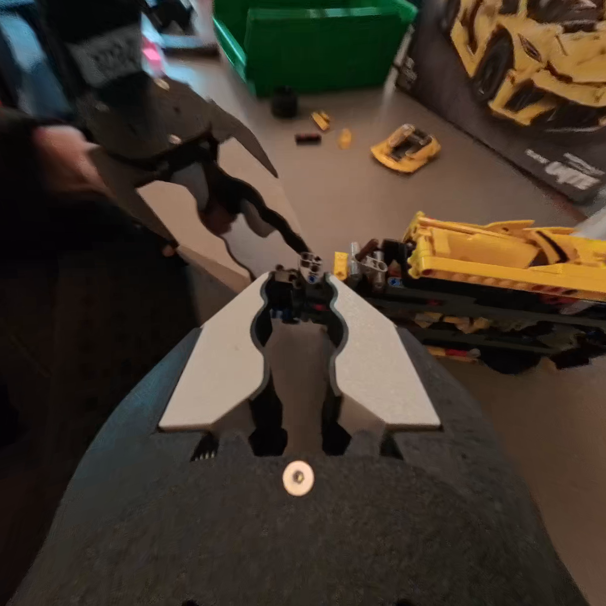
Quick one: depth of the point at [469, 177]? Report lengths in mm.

It's about 371 millimeters away.

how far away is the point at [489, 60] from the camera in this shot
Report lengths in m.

Around 0.367 meters.

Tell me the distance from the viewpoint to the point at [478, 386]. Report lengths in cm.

Looks like 22.2 centimeters.

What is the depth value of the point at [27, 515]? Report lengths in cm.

About 22.0 centimeters from the camera.

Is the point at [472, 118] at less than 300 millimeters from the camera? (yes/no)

no

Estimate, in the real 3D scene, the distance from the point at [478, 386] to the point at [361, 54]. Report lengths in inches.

21.2 inches

